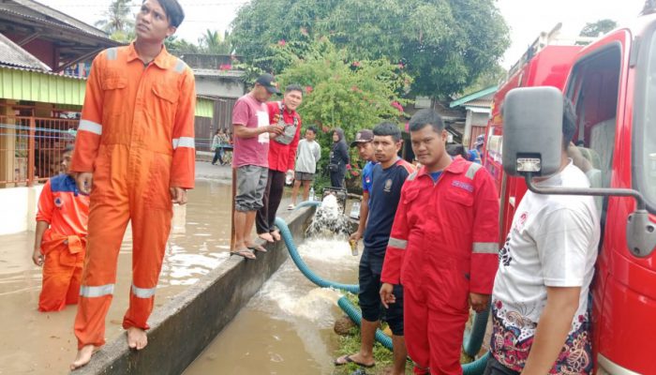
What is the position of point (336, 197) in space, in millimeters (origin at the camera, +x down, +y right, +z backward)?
(212, 192, -10828)

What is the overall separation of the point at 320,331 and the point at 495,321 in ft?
10.0

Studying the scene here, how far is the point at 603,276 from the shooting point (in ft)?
6.32

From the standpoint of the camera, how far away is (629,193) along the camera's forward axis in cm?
167

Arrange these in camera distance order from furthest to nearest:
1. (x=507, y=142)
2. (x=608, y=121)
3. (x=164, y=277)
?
(x=164, y=277) → (x=608, y=121) → (x=507, y=142)

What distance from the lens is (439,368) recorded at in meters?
2.90

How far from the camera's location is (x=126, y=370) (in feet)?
9.78

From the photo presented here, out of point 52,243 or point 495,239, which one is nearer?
point 495,239

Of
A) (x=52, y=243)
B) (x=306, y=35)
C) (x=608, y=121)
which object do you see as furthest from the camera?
(x=306, y=35)

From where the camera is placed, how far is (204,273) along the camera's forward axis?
21.3 feet

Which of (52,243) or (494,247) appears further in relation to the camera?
(52,243)

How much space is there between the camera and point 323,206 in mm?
9578

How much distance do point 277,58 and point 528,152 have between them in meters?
17.2

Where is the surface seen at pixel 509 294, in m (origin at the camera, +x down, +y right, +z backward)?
(0.45, 0.75, -2.09)

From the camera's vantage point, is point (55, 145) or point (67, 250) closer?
point (67, 250)

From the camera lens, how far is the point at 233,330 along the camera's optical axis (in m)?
4.91

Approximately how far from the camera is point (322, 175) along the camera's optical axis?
14.9 metres

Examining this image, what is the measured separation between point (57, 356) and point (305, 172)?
7.54 m

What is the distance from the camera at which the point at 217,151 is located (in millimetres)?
21766

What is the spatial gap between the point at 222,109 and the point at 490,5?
12.4 meters

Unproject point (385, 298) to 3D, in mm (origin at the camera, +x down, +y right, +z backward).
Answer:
(762, 395, -3443)

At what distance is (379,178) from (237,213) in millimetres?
1883

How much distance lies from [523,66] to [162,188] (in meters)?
2.98
